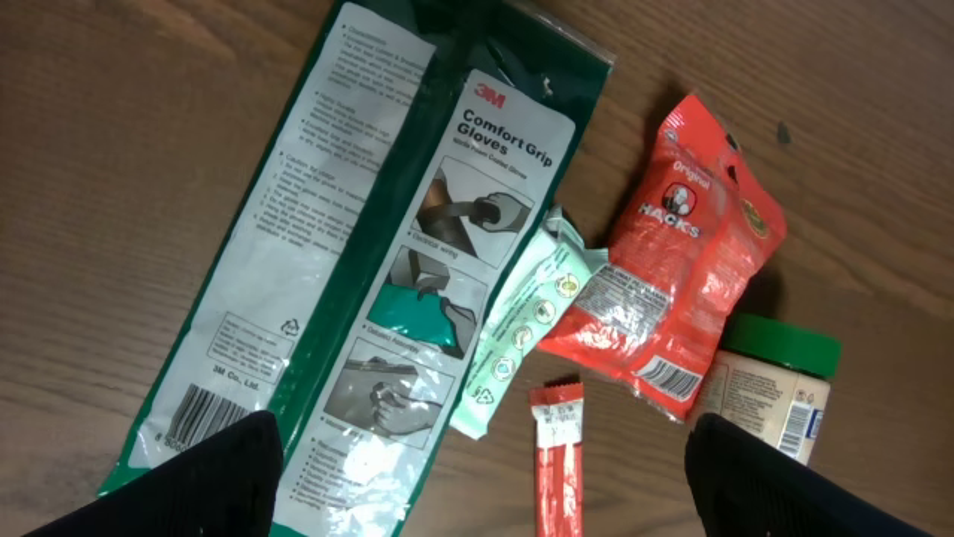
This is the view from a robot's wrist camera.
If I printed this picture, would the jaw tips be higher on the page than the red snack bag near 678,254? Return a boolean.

False.

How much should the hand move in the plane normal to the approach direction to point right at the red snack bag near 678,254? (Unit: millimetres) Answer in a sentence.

The alignment correction needed for the red snack bag near 678,254 in gripper coordinates is 108 millimetres right and 36 millimetres down.

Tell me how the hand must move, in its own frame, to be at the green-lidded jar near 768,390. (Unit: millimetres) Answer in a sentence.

The hand-frame displacement from the fingertips to the green-lidded jar near 768,390 is 159 millimetres right, 103 millimetres down and 137 millimetres forward.

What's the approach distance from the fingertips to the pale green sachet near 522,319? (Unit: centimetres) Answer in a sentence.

The approach depth from the fingertips to the pale green sachet near 522,319 is about 14.6 centimetres.

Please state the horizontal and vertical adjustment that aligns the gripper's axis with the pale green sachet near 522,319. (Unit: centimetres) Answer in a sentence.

The alignment correction needed for the pale green sachet near 522,319 in the gripper frame is 2.3 centimetres right and 6.4 centimetres down.

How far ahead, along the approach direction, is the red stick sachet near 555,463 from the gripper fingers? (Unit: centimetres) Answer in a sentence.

Counting only the direction the gripper points, the red stick sachet near 555,463 is ahead of the jaw tips by 13.8 centimetres.

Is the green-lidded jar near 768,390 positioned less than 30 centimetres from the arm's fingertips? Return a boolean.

true

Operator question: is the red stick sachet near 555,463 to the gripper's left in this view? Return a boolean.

false

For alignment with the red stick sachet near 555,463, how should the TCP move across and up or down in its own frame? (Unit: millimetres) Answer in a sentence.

The sideways and vertical offset from the gripper's axis to the red stick sachet near 555,463 is 46 millimetres right and 160 millimetres down.

